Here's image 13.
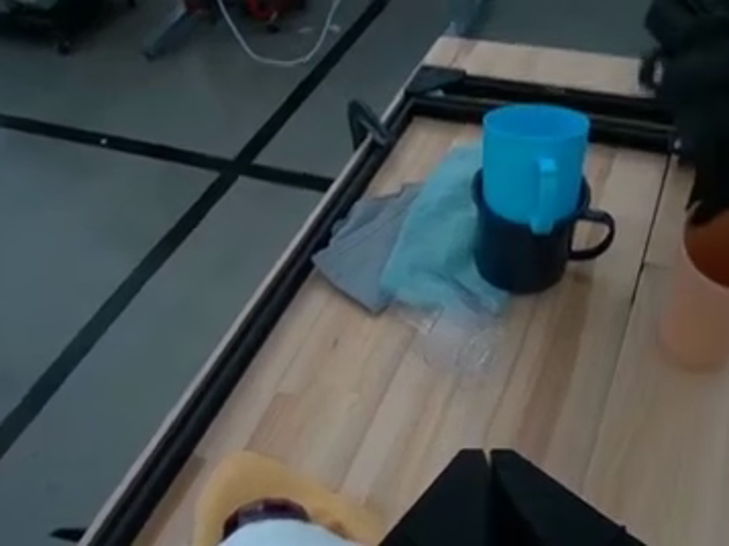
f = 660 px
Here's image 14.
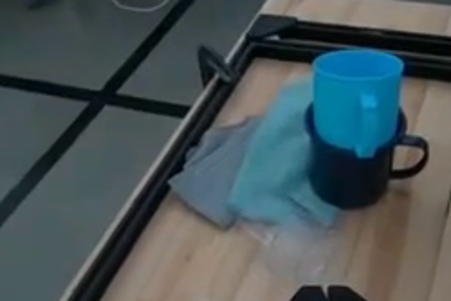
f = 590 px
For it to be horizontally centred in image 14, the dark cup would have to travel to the left.
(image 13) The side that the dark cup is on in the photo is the right.
